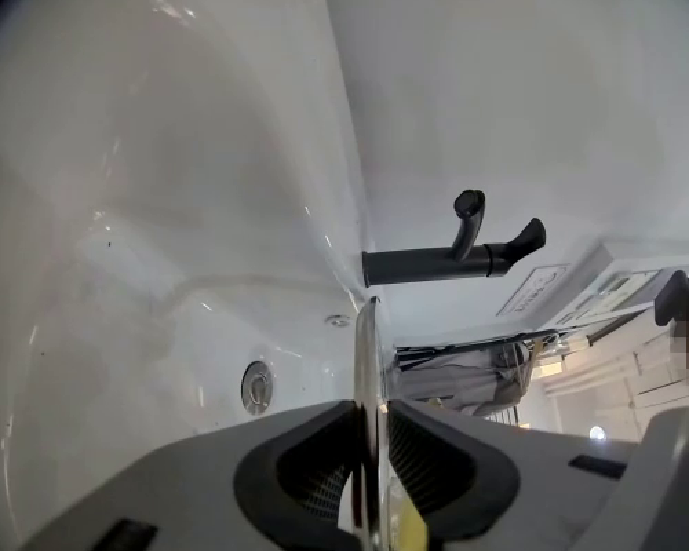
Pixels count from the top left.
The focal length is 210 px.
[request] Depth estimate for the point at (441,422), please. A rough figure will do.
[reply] Approx. 0.07 m.
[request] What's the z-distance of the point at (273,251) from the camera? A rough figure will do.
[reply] Approx. 0.13 m.
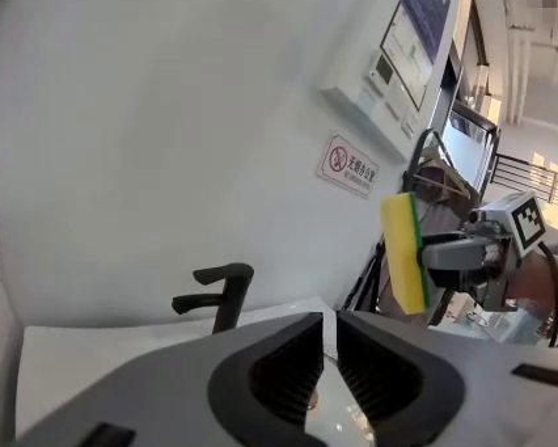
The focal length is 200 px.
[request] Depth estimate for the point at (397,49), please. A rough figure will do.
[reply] Approx. 0.37 m.
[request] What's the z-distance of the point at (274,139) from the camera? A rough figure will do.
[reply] Approx. 0.38 m.
